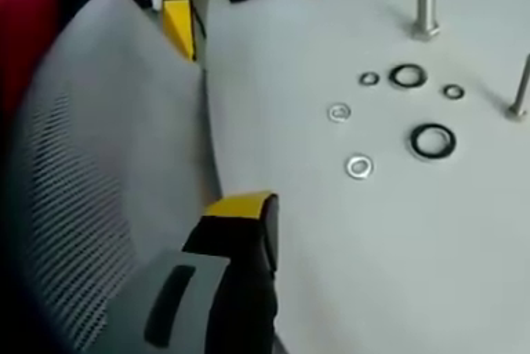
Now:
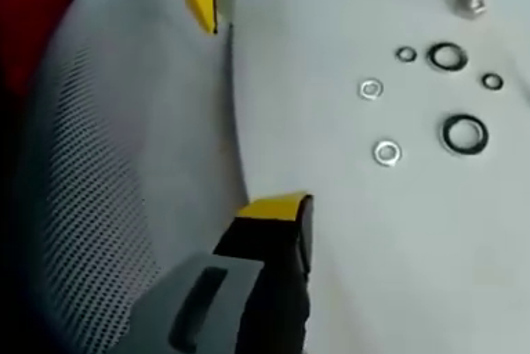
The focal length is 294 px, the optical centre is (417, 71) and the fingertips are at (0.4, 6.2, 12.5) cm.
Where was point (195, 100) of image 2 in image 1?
[174, 138]
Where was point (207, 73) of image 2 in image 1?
[185, 116]
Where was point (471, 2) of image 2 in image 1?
[425, 24]
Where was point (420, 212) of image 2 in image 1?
[396, 217]
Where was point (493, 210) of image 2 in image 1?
[469, 207]
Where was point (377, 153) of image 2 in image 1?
[350, 168]
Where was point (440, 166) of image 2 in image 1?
[411, 173]
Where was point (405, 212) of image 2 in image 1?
[381, 219]
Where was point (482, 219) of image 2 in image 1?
[459, 216]
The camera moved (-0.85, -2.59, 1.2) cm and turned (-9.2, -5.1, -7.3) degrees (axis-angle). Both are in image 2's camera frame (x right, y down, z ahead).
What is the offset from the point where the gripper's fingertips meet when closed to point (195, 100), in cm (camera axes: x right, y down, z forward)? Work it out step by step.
Match in image 1: (174, 138)
Lens distortion: too large to triangulate
Estimated depth ≈ 19.9 cm
Right of the camera ≈ -19.1 cm
Down from the camera ≈ 2.5 cm
From the fingertips = (right, down, depth) - fingertips = (-19.1, 2.5, 19.9) - (0.4, 6.2, 12.5) = (-19.5, -3.7, 7.4) cm
Between the fingers? no
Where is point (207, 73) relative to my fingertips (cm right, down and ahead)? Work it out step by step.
Match in image 1: (185, 116)
Lens distortion: large, but it mostly cancels out here
With the camera's turn undone = (185, 116) rotated by (9.2, 5.1, 7.3) degrees = (225, 41)
Shift in y = 41 - 73 = -32 px
Pixels from centre = 41 - 71 = -30 px
Depth = (focal length · move down - pixels from centre · move ahead) / shift = (294 · (-2.59) - (-30) · 1.2) / (-32) = (-761.46 - (-36)) / (-32) = -725.46 / (-32) = 22.7 cm
Right of the camera ≈ -19.9 cm
Down from the camera ≈ 0.2 cm
From the fingertips = (right, down, depth) - fingertips = (-19.9, 0.2, 22.7) - (0.4, 6.2, 12.5) = (-20.3, -6.0, 10.2) cm
Between the fingers? no
